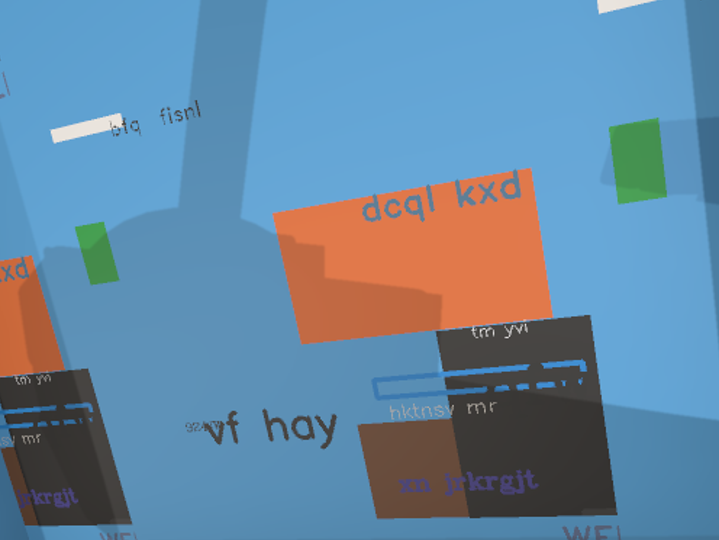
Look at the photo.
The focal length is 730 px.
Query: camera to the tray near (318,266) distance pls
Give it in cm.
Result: Looks like 23.5 centimeters.
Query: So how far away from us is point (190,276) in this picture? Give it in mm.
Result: Close to 248 millimeters.
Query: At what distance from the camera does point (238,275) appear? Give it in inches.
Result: Its depth is about 9.6 inches.
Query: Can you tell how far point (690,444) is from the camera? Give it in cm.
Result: 21.9 centimeters or so.
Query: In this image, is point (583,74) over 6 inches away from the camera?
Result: yes
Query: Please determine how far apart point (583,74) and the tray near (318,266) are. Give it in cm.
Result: I get 9.7 centimeters.
